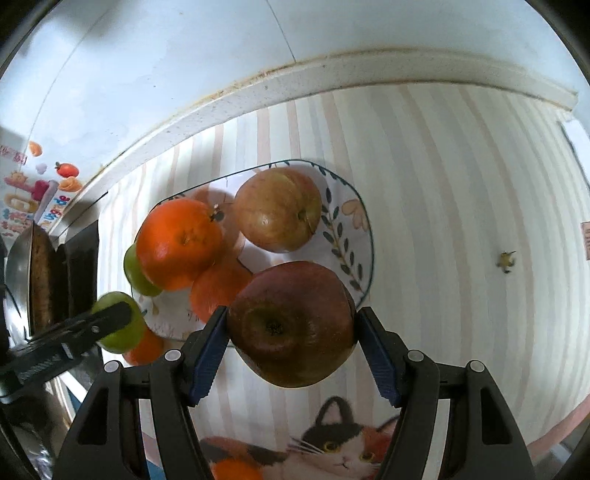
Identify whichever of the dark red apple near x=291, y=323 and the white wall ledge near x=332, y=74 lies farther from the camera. The white wall ledge
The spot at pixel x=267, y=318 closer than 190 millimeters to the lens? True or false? True
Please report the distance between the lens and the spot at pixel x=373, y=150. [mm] About 198 millimeters
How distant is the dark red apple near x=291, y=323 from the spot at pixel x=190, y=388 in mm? About 46 millimeters
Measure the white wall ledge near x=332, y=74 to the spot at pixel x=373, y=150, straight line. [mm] About 108 millimeters
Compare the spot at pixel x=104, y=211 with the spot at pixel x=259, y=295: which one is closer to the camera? The spot at pixel x=259, y=295
